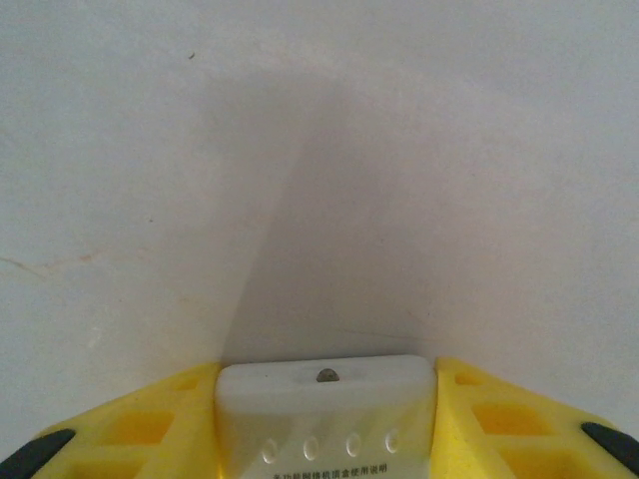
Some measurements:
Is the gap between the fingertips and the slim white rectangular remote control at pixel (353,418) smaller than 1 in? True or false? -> True.
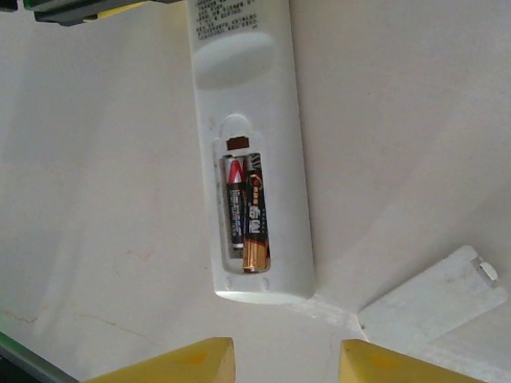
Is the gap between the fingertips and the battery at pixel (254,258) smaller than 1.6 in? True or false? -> False.
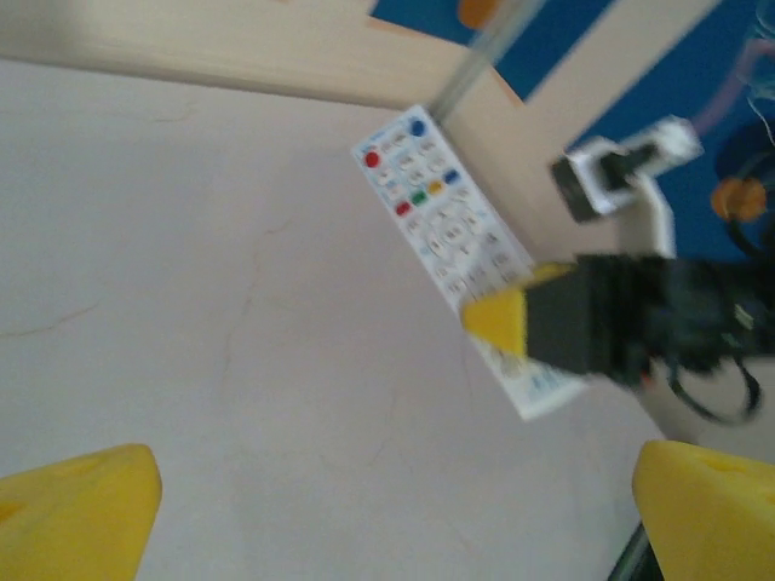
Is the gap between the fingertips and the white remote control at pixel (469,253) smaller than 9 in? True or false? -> True.
